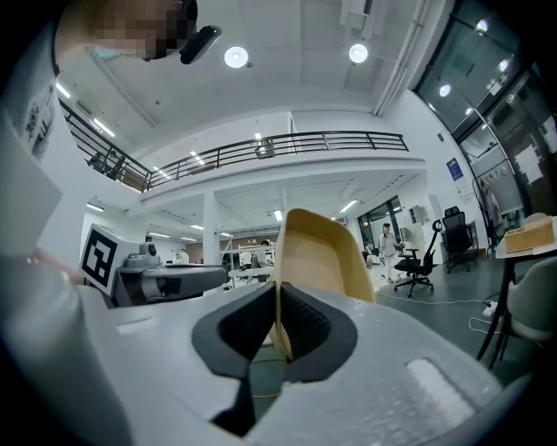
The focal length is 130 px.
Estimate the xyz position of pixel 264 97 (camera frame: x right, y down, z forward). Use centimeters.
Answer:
(-37.2, -327.2, 284.5)

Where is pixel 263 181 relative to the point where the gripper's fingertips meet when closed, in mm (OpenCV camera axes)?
(-265, -740, 2293)

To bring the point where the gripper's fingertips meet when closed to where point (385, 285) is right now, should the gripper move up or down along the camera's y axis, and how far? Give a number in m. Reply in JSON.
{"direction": "down", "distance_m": 1.368}

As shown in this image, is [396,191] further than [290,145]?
Yes

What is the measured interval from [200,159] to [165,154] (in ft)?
13.733

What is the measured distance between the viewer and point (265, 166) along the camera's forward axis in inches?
94.66

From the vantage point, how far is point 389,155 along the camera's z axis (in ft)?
7.345

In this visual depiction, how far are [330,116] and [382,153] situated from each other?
1.939 metres

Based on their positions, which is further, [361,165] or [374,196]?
[374,196]

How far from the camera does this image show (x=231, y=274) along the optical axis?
2.255 m

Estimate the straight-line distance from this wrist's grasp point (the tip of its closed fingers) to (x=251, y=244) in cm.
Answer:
791.5

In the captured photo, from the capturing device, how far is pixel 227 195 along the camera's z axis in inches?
130.34

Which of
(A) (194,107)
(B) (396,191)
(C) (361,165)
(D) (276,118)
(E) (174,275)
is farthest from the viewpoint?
(D) (276,118)

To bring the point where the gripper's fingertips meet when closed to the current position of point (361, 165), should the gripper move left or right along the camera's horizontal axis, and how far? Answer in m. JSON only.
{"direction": "right", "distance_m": 1.704}

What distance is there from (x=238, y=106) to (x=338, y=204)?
4568 millimetres

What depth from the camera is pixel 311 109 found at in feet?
10.407

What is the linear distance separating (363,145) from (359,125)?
35.70 inches

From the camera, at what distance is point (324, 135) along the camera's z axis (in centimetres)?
277.2

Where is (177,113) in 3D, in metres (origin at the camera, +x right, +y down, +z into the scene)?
(-2.873, -3.017, 2.646)

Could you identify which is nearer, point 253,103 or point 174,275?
point 174,275

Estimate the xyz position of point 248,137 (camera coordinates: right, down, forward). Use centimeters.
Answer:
(-127.9, -354.1, 516.4)

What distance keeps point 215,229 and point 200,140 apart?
196.95 inches

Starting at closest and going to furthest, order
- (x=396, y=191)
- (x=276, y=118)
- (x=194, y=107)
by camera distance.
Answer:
(x=194, y=107) < (x=396, y=191) < (x=276, y=118)

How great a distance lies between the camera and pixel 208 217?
7.657 ft

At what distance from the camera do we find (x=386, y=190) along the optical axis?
384.3cm

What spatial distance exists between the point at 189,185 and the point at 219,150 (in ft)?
3.798

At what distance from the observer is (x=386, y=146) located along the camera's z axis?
264.5 cm
